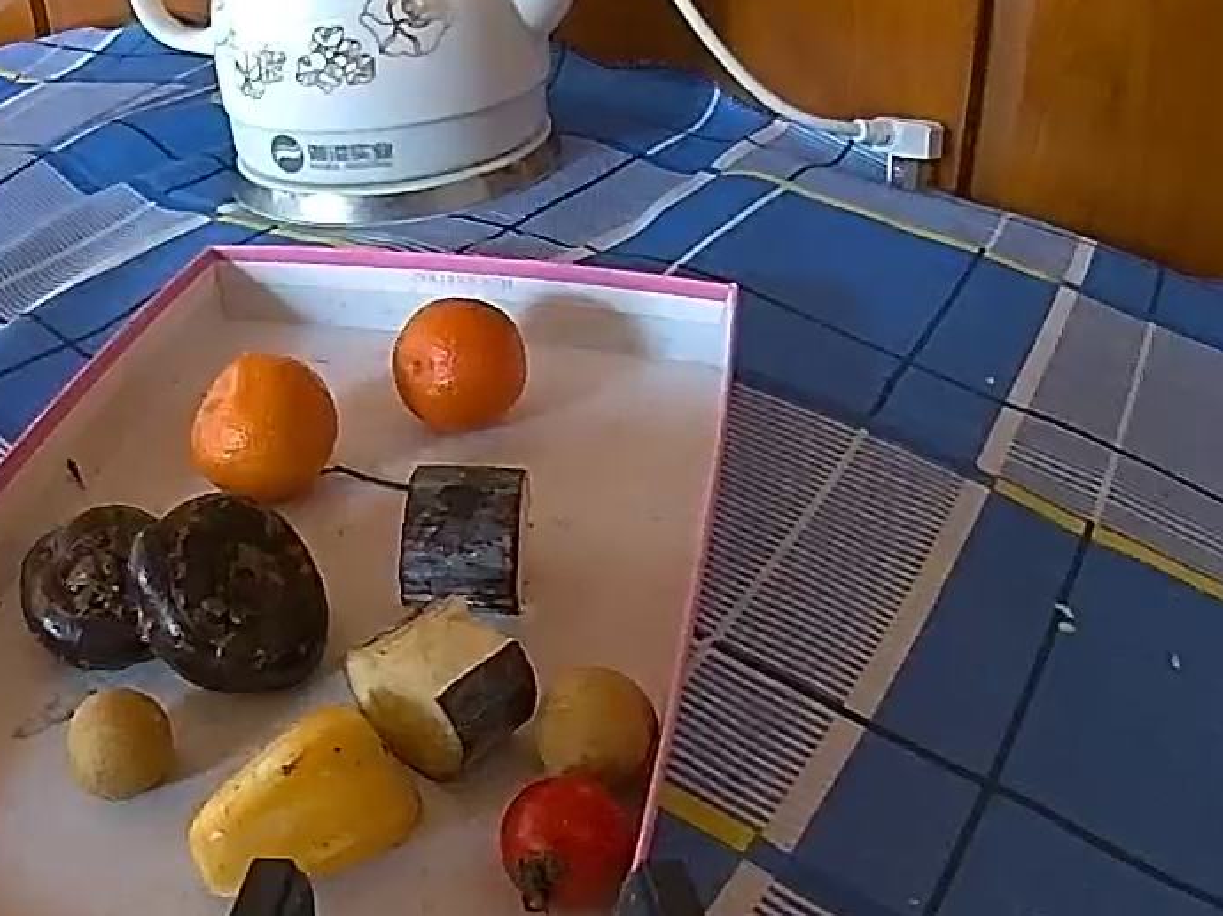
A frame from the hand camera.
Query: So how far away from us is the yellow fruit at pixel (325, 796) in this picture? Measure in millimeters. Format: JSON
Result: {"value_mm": 209}
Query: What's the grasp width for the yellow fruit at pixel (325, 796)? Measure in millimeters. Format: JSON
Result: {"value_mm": 29}
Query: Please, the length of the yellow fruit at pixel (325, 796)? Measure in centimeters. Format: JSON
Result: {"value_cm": 4.5}
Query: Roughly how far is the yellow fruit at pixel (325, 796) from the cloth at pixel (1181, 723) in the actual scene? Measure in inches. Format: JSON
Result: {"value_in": 8.5}
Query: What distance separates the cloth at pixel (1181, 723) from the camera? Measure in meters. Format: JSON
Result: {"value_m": 0.239}
